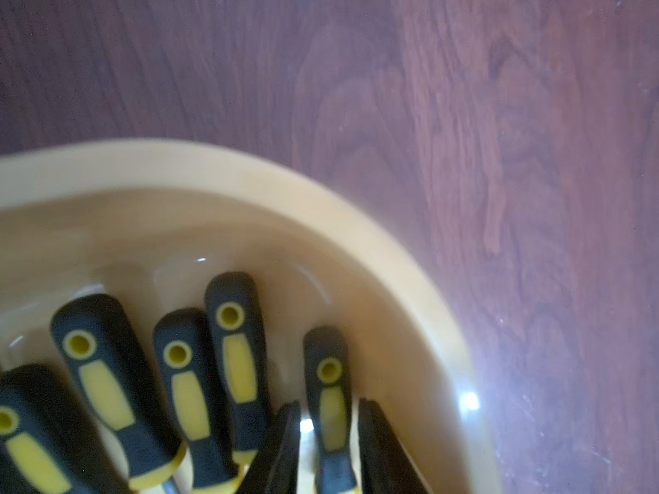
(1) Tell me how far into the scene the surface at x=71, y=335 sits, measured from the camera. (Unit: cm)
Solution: Roughly 8.7 centimetres
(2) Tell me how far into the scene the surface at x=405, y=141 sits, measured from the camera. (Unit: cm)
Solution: Roughly 10.8 centimetres
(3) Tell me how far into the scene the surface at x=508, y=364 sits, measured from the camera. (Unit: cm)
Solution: Roughly 11.8 centimetres
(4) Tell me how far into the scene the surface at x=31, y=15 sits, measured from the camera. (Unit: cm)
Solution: Roughly 9.3 centimetres
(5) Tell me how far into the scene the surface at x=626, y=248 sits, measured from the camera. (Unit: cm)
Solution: Roughly 12.0 centimetres
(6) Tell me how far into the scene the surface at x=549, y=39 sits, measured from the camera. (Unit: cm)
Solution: Roughly 11.0 centimetres
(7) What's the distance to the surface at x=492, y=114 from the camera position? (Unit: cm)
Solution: Roughly 11.0 centimetres
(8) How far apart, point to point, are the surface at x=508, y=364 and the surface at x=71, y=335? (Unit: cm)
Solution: Roughly 16.4 centimetres
